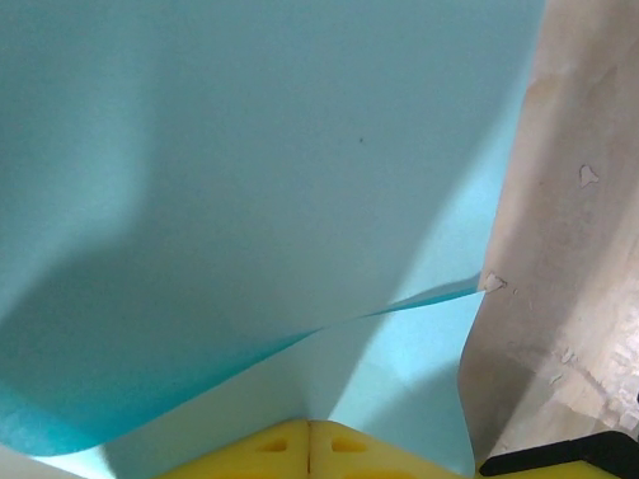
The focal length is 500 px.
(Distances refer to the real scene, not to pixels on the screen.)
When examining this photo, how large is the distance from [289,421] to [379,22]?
6.8 centimetres

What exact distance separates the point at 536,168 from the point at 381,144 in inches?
2.41

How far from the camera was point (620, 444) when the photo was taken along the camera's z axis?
126 millimetres

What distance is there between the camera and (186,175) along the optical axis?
0.212 ft

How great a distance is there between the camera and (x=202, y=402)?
0.074m

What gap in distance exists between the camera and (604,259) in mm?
185

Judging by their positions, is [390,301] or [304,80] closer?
[304,80]

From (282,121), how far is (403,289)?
0.047 meters

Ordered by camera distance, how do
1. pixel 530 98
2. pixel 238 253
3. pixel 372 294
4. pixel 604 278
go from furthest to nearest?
pixel 604 278, pixel 530 98, pixel 372 294, pixel 238 253

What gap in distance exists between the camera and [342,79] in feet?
0.256

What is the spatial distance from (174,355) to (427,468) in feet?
0.131

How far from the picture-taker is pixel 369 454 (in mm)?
76

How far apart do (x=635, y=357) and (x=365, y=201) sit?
24.6 cm

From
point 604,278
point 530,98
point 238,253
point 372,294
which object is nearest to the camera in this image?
point 238,253

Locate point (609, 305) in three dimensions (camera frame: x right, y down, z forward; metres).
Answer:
(0.119, 0.027, 0.206)

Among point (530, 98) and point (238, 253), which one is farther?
point (530, 98)

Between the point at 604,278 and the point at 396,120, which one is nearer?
the point at 396,120

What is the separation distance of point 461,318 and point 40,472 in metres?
0.094

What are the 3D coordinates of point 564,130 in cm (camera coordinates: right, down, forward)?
(6.5, -2.9, 13.5)

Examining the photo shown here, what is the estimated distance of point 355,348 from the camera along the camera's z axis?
0.097 metres

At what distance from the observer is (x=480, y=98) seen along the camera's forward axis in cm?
10.5

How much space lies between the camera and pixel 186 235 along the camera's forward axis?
0.067 metres

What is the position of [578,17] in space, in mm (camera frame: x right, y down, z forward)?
(62, -53, 123)
